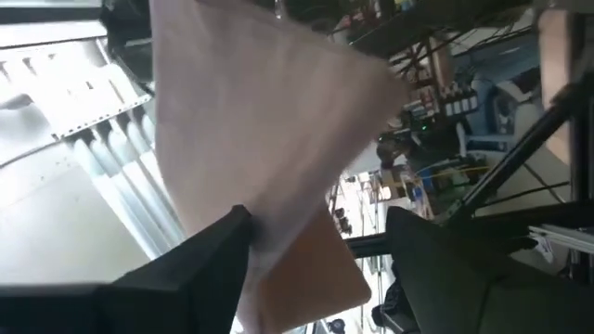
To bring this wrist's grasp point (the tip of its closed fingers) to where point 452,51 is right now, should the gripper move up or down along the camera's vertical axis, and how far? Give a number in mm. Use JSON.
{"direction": "up", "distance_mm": 677}

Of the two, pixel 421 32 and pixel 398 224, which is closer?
pixel 398 224

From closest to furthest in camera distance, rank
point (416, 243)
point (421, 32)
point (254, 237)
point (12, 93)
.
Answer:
1. point (416, 243)
2. point (254, 237)
3. point (421, 32)
4. point (12, 93)

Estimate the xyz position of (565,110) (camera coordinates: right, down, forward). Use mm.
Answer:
(377, -77, 411)

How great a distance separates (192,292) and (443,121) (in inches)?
88.13

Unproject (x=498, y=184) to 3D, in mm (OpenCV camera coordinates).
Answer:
(325, 29, 471)

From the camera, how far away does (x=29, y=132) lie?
1.705 m

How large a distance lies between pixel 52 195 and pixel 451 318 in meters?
2.346

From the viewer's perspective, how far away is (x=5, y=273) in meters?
1.616

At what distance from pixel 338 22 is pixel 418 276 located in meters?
0.271

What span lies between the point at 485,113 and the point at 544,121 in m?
1.854

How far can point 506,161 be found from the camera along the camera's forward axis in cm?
46.2

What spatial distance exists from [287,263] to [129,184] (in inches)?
93.82

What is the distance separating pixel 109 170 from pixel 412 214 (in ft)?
7.887

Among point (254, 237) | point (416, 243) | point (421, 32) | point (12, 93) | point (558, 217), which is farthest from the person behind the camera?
point (12, 93)

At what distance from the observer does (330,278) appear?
0.120 metres

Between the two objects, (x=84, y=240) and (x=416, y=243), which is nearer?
(x=416, y=243)

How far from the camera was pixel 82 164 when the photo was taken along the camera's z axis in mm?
1951

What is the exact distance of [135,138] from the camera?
2230mm

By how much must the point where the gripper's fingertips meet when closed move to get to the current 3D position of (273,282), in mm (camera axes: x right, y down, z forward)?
(-19, 28, 10)

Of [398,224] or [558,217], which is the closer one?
[398,224]

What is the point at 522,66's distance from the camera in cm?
175.0

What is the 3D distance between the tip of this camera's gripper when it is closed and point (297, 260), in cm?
2.4

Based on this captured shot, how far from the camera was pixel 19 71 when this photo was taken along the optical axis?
1551 mm

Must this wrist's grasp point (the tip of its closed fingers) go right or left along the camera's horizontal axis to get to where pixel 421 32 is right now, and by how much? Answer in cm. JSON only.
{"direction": "right", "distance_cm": 16.2}

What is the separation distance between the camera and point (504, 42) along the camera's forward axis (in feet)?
5.467

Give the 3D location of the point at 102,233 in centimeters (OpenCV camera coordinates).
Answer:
(-135.4, 47.3, 207.5)
